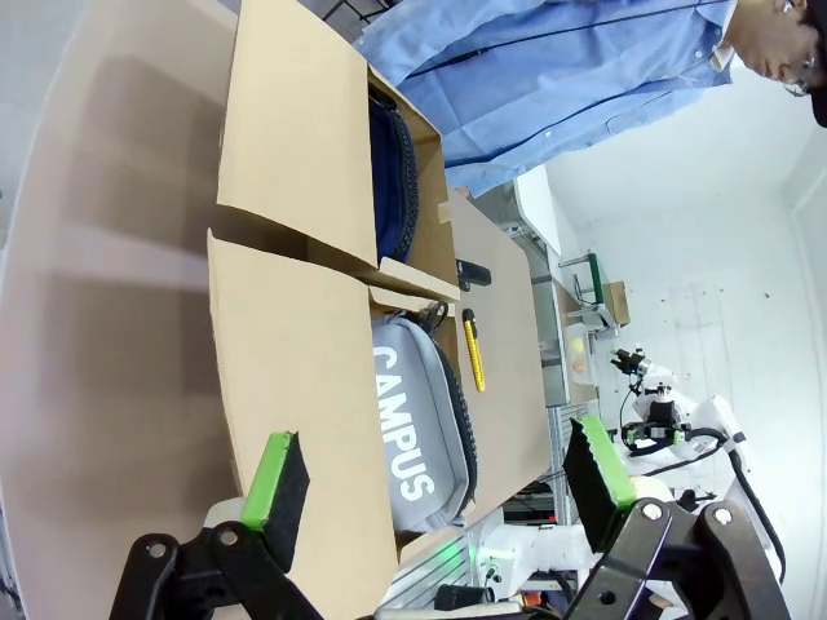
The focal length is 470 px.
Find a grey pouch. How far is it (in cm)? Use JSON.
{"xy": [415, 447], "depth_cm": 40.3}
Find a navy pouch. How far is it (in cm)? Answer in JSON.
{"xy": [396, 180], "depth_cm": 48.0}
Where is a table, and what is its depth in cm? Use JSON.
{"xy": [78, 260], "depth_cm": 24.9}
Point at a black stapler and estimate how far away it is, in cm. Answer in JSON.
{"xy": [474, 273], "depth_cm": 77.4}
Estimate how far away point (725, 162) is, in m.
2.403
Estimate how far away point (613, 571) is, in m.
0.073
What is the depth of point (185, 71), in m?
0.340
